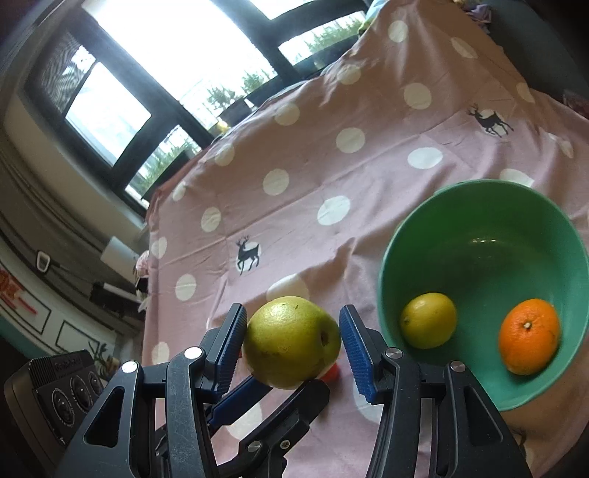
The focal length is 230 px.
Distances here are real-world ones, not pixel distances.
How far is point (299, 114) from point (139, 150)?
1045 mm

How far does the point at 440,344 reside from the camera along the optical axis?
15.7 centimetres

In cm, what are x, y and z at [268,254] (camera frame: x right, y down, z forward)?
(-4.7, 0.5, 43.5)

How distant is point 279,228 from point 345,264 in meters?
0.212

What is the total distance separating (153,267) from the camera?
56.3 centimetres

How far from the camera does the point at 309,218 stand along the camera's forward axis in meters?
0.426

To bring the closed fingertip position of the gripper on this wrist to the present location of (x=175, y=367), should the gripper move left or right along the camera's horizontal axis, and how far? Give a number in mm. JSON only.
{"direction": "left", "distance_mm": 42}

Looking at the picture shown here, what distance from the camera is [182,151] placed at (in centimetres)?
111.6

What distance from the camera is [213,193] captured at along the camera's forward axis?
1.904 feet

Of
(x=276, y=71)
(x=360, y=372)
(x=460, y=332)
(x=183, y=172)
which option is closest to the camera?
(x=360, y=372)

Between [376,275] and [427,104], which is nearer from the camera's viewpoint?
[376,275]

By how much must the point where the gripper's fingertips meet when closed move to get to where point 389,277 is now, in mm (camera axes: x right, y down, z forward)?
(84, -14, 57)

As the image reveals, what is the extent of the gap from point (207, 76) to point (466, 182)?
130.0 cm

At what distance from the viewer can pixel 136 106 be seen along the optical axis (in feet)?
2.750

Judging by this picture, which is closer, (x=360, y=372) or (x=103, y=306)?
(x=360, y=372)

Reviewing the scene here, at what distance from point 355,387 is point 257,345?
15.5 cm

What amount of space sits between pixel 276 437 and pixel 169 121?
52.20 inches

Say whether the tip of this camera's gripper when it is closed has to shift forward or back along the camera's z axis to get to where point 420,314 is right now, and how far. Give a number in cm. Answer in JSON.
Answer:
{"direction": "forward", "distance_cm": 3.3}

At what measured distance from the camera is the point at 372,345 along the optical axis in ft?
0.269

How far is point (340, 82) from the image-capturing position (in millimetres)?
439

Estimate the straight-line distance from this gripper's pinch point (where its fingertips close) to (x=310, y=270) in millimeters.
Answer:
180

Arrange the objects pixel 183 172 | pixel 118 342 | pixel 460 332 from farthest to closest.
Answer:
pixel 118 342 > pixel 183 172 > pixel 460 332

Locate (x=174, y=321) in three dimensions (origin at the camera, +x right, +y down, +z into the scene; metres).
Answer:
(-0.285, 0.168, 0.476)

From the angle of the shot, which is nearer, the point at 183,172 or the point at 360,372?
the point at 360,372

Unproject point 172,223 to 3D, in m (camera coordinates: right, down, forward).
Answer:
(-0.360, -0.085, 0.609)

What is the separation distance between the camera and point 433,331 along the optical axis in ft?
0.503

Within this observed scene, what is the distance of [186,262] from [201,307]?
0.144m
